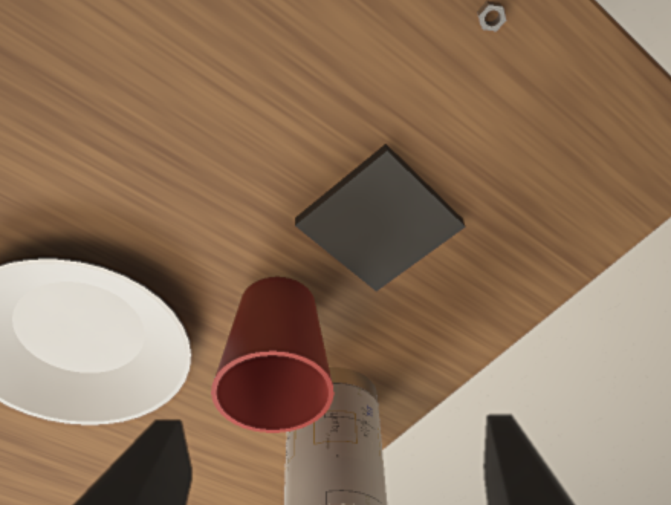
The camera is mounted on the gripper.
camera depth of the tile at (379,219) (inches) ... 17.4
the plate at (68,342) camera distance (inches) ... 19.8
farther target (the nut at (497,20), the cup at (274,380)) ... cup
